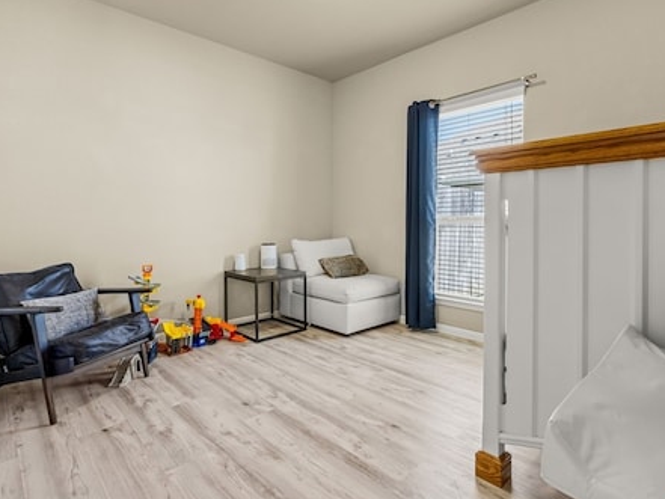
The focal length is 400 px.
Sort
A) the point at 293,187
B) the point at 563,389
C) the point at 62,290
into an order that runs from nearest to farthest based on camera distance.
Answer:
the point at 563,389
the point at 62,290
the point at 293,187

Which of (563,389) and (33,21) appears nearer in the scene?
(563,389)

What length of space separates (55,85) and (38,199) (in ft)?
2.77

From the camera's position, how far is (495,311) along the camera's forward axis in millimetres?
1557

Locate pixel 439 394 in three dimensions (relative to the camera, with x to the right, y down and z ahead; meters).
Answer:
(0.64, 0.86, 2.47)

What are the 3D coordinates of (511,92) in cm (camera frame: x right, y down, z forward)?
(148, -130, 328)

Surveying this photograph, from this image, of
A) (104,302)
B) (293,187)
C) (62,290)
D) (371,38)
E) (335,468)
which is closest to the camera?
(335,468)

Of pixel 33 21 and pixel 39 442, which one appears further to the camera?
pixel 33 21

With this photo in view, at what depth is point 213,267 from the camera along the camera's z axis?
3777 millimetres

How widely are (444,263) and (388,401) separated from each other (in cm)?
191

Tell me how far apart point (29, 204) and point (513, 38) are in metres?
3.87

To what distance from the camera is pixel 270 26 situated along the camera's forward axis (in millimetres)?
3371

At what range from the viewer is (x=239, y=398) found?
237 centimetres

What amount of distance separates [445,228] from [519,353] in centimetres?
252

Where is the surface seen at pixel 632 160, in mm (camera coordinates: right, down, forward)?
(876, -263, 1182)

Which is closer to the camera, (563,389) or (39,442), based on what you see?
(563,389)

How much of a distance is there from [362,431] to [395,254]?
7.93ft

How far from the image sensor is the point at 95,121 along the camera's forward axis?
2.98 meters

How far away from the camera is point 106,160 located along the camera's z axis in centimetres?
305

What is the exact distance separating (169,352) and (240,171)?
5.97ft

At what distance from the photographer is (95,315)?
257cm

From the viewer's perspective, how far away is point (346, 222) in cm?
469

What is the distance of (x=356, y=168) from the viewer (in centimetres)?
453
